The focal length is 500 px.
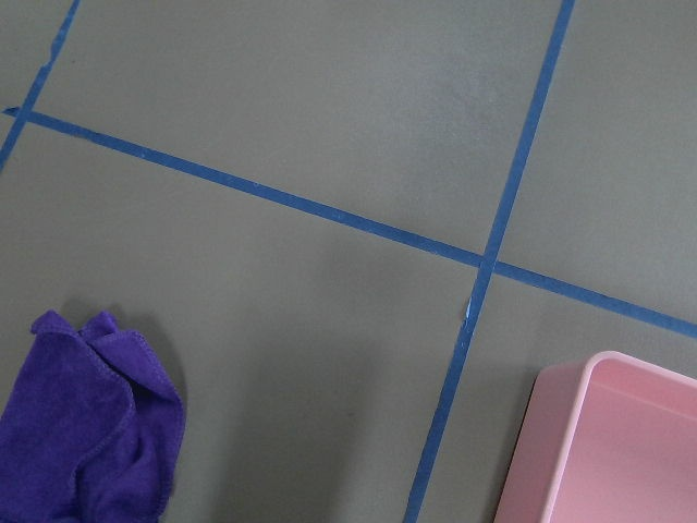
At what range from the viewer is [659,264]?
1.236 feet

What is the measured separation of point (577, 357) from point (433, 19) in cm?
29.4

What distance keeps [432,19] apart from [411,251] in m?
0.199

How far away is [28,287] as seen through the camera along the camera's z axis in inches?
15.55

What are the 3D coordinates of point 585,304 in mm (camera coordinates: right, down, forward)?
(175, 33, 374)

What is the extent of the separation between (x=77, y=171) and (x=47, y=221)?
1.84 inches

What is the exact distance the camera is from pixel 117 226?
0.400 m

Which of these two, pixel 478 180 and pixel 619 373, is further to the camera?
pixel 478 180

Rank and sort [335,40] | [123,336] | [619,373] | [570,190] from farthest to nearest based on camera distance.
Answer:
[335,40], [570,190], [123,336], [619,373]

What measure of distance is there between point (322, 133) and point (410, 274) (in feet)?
0.439

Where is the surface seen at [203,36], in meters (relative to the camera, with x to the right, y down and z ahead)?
(-0.124, -0.189, 0.427)

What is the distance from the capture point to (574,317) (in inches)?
14.66

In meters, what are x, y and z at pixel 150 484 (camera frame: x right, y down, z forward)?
(-0.137, 0.154, 0.346)

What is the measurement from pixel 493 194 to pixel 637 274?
0.121 m

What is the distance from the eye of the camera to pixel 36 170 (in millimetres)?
412

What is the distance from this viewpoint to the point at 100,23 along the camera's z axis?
0.433m

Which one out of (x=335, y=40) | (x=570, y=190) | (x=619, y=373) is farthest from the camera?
(x=335, y=40)

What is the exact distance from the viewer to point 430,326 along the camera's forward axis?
376 mm

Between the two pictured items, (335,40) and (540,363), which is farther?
(335,40)

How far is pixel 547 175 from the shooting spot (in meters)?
0.393

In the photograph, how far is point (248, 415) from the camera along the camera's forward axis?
14.59 inches

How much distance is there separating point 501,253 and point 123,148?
0.314 m

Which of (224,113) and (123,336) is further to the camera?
(224,113)
